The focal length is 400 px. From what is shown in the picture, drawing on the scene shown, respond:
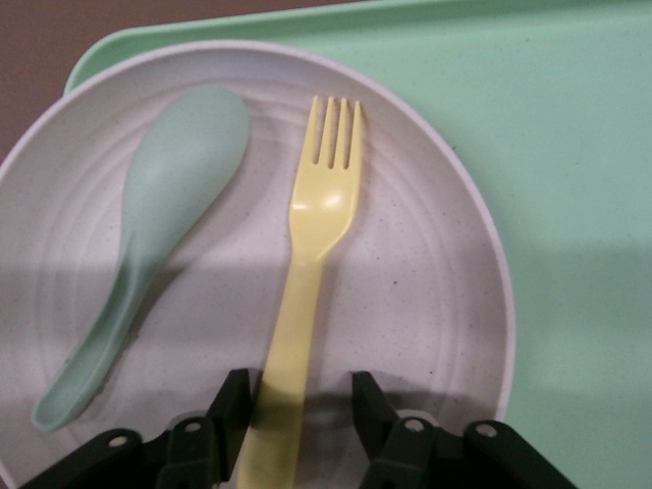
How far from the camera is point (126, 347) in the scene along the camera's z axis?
0.166 metres

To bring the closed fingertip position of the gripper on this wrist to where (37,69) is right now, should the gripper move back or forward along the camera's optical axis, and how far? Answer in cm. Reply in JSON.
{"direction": "forward", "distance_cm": 2.4}

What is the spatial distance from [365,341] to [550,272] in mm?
73

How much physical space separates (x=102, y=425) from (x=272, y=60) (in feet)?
0.531

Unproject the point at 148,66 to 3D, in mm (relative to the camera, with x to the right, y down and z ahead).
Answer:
(-63, -63, 137)

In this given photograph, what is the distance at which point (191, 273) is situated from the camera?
0.163 m

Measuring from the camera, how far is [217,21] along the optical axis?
0.531 ft

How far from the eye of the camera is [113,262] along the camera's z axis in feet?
0.529

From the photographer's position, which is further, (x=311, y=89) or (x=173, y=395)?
(x=173, y=395)

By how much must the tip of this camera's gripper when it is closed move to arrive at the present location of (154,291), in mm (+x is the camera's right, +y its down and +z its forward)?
(-62, -41, 1)

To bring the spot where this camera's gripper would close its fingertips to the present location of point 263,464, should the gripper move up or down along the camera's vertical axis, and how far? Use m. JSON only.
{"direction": "down", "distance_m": 0.022}

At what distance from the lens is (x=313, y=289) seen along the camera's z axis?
14.9 cm

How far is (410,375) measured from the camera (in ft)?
0.485

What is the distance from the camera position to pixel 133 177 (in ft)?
0.478

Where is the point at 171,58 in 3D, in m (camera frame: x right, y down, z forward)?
(-0.055, -0.065, 0.136)

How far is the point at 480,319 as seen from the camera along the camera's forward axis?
0.452ft

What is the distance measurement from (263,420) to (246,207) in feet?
0.272

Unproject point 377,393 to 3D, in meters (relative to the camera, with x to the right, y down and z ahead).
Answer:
(0.017, 0.051, 0.136)

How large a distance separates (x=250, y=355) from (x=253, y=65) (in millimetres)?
109

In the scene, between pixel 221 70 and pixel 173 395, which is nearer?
pixel 221 70

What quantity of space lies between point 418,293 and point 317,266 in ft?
0.130

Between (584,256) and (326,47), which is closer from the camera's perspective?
(584,256)

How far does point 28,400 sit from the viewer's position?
150 millimetres

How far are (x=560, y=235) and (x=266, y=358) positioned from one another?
12.1cm

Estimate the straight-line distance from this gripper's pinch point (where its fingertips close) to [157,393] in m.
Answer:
0.061
